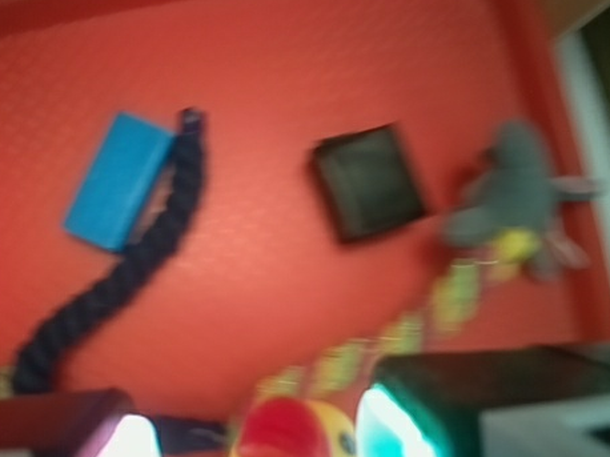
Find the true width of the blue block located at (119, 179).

Approximately 3.3 cm.

